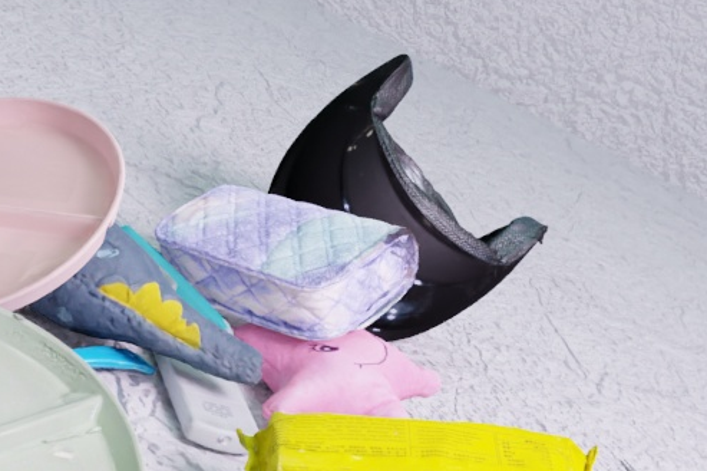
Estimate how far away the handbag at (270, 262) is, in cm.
108.7
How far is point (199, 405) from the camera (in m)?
0.99
